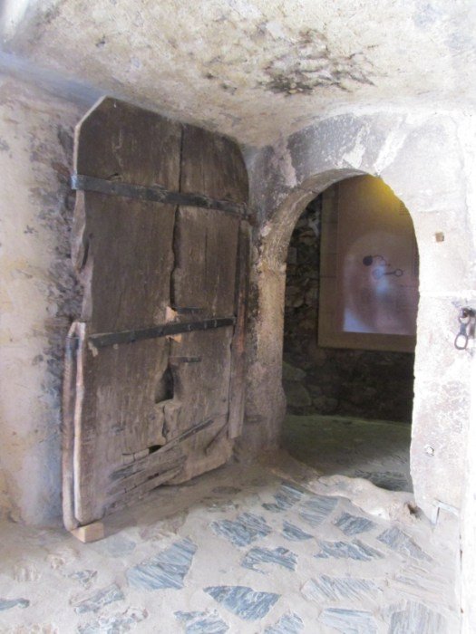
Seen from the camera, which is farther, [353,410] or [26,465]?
[353,410]

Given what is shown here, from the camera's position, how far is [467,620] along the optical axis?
1.33m

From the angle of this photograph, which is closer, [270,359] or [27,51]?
[27,51]

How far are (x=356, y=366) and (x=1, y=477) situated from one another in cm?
335

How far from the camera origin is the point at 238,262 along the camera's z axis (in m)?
2.51

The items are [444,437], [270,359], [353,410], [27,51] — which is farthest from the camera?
[353,410]

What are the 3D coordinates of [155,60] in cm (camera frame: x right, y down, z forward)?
(-29, -90, 167)

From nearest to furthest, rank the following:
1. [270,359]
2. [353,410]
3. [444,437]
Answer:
[444,437] → [270,359] → [353,410]

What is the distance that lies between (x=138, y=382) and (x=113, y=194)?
0.78m

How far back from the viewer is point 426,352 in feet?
6.72

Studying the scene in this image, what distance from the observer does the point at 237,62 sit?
1.67 m

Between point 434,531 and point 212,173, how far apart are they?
6.23 ft

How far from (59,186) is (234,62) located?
33.4 inches

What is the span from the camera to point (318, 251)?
177 inches

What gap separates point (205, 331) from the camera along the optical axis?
2344 mm

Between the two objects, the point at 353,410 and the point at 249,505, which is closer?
the point at 249,505

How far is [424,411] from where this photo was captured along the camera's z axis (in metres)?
2.06

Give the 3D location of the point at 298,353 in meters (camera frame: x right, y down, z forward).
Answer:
(0.59, 0.36, 4.62)

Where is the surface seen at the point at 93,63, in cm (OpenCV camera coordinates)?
(-52, -91, 171)

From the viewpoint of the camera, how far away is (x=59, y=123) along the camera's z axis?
193 centimetres

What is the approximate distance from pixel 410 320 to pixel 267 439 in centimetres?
208

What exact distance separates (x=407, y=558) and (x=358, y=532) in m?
0.24

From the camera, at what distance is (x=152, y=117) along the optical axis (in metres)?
2.04
